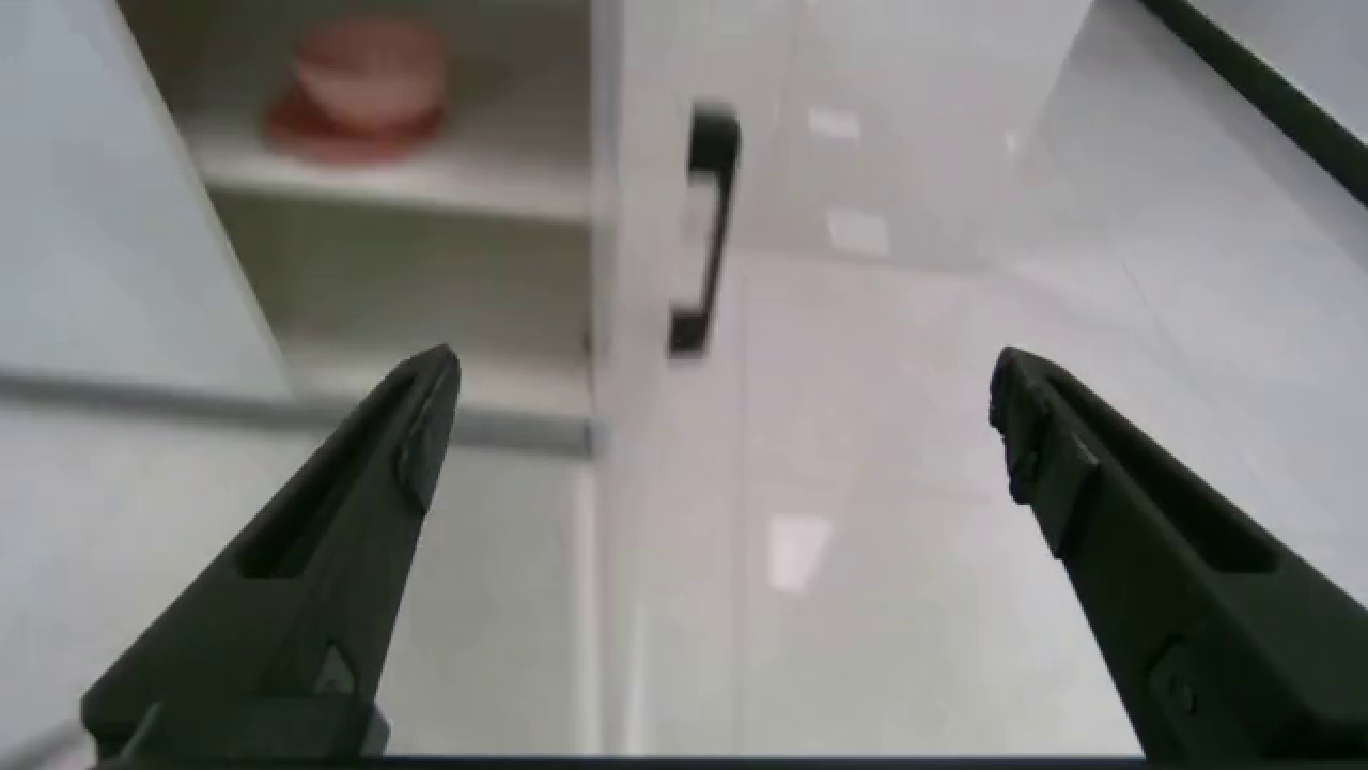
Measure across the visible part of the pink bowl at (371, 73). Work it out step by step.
Real span ≈ 13.2 cm
Edges: (296, 73), (445, 73)
Span in the image = 445 − 296 = 149 px
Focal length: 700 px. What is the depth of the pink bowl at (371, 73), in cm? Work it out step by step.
Distance = focal length × real span ÷ span in the image = 700 × 13.2 ÷ 149 = 62.0 cm
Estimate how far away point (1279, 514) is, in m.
0.963
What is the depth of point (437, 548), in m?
0.826
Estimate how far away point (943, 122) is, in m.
1.131
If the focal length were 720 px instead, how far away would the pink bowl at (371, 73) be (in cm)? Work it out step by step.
Distance = focal length × real span ÷ span in the image = 720 × 13.2 ÷ 149 = 63.8 cm
